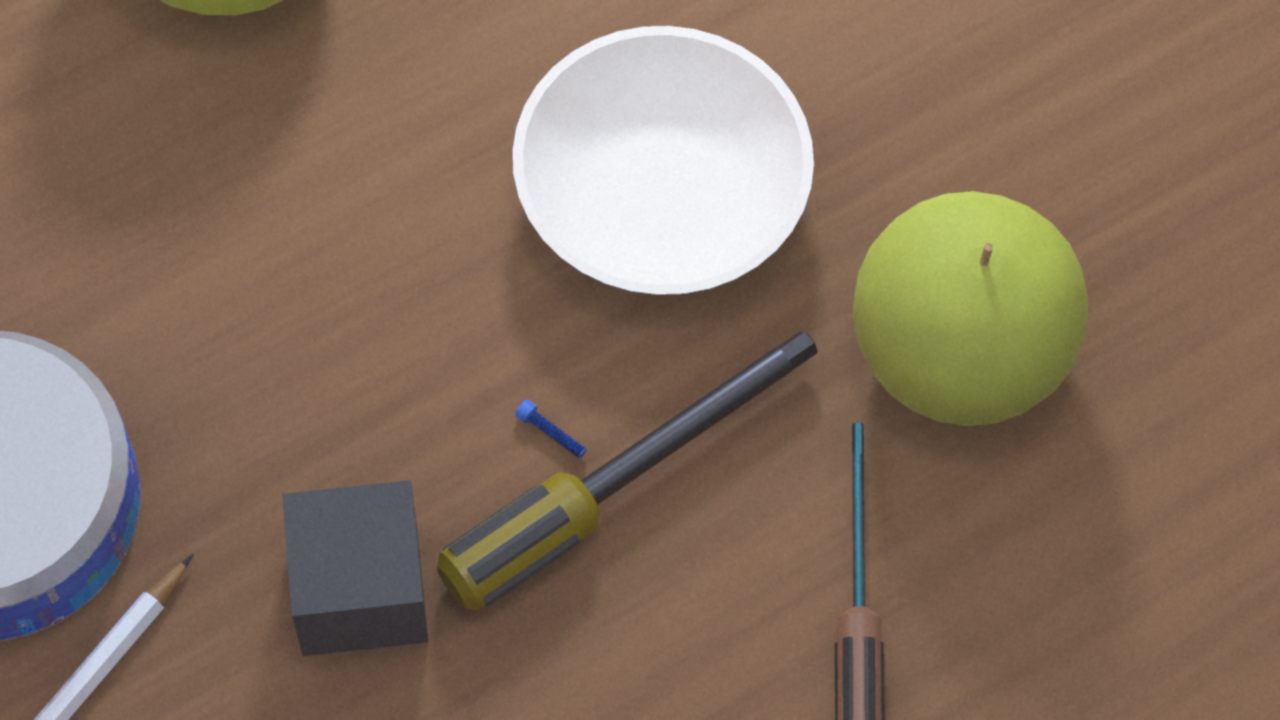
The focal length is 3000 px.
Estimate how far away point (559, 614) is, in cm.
86.1
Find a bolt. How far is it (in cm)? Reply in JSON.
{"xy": [548, 428], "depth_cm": 87.9}
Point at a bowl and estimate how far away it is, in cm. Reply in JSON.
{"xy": [663, 160], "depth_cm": 91.6}
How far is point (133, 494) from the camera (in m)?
0.85
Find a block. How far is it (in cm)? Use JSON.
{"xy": [354, 568], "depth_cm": 82.7}
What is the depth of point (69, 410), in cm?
84.5
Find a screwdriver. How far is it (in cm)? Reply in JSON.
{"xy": [575, 501], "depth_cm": 85.4}
